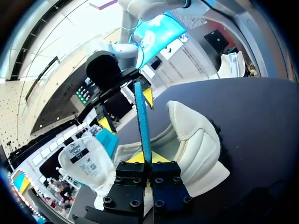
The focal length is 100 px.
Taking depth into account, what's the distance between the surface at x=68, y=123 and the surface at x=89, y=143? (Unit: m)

8.123 m.

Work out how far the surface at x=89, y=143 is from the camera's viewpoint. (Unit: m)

0.131 m.

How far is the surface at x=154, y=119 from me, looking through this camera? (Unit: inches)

20.0 in.

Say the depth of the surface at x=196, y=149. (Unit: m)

0.081 m.

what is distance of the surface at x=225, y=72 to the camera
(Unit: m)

0.950 m.

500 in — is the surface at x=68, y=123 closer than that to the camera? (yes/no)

Yes.

